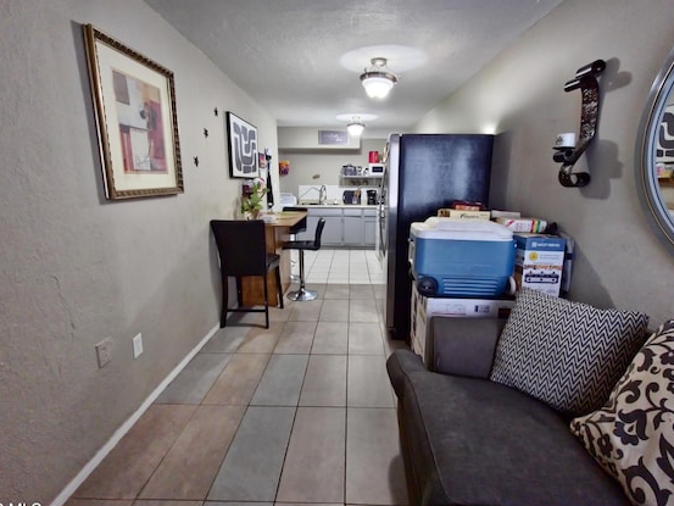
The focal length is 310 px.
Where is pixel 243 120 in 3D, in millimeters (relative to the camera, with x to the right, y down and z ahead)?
(-988, -1408, 3223)

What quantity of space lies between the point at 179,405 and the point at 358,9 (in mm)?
2491

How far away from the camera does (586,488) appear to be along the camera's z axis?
2.87ft

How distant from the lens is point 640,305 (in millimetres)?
1222

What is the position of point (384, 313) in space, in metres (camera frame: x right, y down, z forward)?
(0.44, 0.55, 2.86)

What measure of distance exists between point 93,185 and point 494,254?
1.94 meters

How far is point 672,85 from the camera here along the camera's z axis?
1043mm

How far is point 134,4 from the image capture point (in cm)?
160

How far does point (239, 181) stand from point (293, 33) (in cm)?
162

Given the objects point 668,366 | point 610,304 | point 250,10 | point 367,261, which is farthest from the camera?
point 367,261

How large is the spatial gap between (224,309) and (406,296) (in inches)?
61.9

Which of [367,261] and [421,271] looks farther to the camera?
[367,261]

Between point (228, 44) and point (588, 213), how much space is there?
248 centimetres

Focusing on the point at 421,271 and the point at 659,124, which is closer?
the point at 659,124

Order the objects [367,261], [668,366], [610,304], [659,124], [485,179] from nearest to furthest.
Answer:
[668,366]
[659,124]
[610,304]
[485,179]
[367,261]

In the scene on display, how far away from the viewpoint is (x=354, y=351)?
2393mm

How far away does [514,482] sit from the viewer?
898 mm

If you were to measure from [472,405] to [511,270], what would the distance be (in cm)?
76

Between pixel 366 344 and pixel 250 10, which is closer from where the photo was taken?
pixel 250 10

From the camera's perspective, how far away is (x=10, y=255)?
104 cm

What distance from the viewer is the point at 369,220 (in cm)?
562

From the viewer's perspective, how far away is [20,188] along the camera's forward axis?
1056 millimetres

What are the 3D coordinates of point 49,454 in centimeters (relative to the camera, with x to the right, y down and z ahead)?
(-110, 77, 121)
